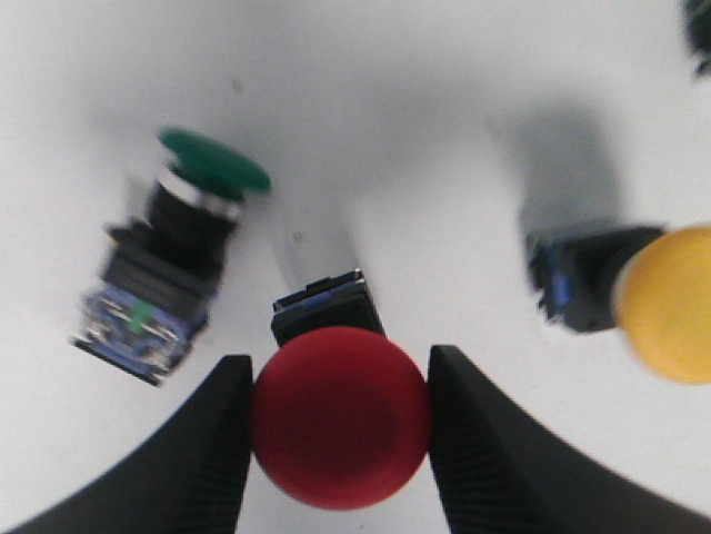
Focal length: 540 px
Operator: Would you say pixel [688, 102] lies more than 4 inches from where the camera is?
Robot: Yes.
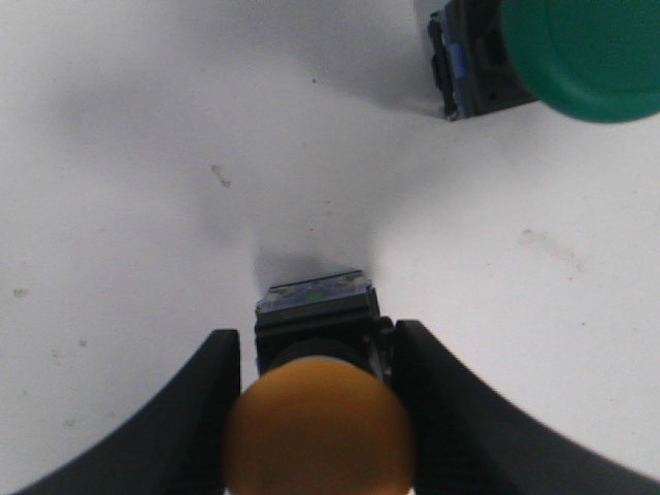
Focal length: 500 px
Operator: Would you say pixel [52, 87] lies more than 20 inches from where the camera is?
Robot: No.
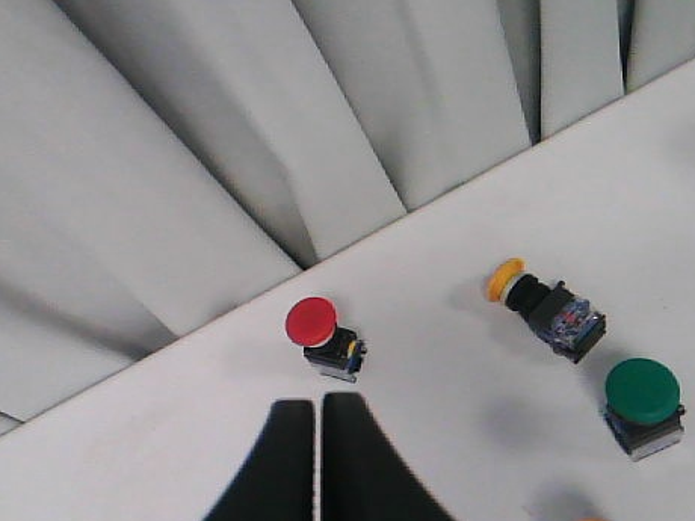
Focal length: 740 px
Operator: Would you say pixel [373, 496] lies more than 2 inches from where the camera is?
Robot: Yes.
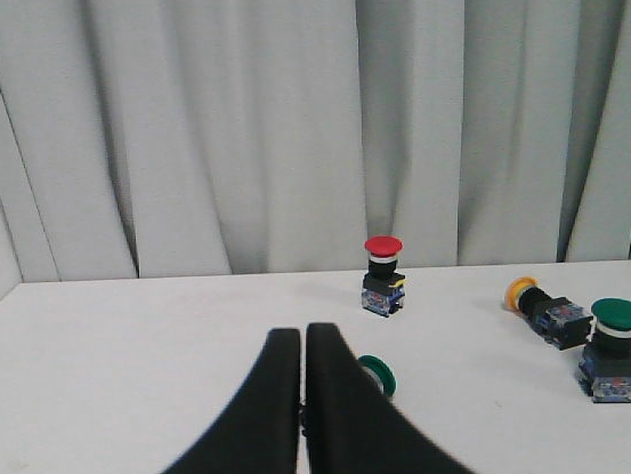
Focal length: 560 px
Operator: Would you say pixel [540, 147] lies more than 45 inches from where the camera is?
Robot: No.
